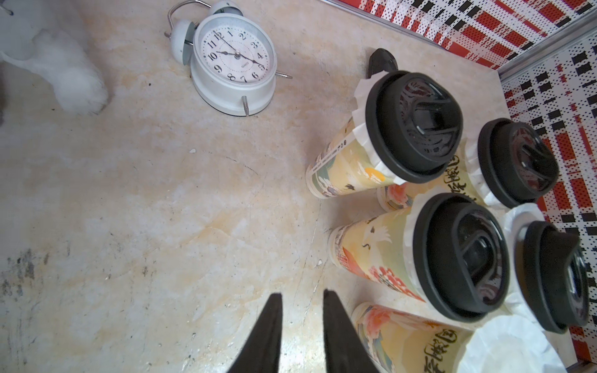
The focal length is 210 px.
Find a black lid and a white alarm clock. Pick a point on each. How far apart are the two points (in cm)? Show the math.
Black lid: pixel (517, 161), depth: about 19.3 cm
White alarm clock: pixel (227, 48), depth: about 27.2 cm
Offset in the image plane: about 32.9 cm
Depth offset = 27.2 - 19.3 = 7.9 cm
Total distance = sqrt(offset in the image plane^2 + depth offset^2) = sqrt(32.9^2 + 7.9^2) = 33.8 cm
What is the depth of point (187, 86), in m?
0.29
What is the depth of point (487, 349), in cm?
15.2
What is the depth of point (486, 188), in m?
0.20
